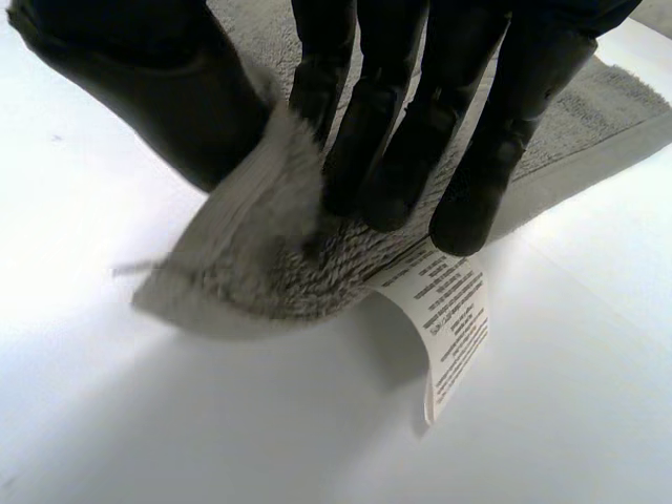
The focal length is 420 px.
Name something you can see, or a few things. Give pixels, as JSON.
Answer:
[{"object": "white printed care label", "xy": [454, 320]}, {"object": "table", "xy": [264, 442]}, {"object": "towel", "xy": [285, 273]}]

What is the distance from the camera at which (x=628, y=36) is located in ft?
1.540
